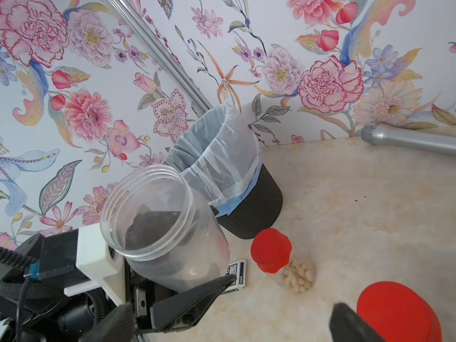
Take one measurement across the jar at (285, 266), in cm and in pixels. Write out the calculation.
Actual span ≈ 14.3 cm
Opposite edges: (257, 234), (307, 290)
Apparent span = sqrt((307 - 257)^2 + (290 - 234)^2) = 75 px
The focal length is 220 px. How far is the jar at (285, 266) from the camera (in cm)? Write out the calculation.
Depth = focal length * actual span / apparent span = 220 * 14.3 / 75 = 41.9 cm
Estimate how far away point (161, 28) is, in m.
0.67
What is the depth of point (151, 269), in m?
0.16
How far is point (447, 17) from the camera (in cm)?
33.0
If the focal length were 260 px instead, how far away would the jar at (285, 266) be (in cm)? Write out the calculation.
Depth = focal length * actual span / apparent span = 260 * 14.3 / 75 = 49.6 cm
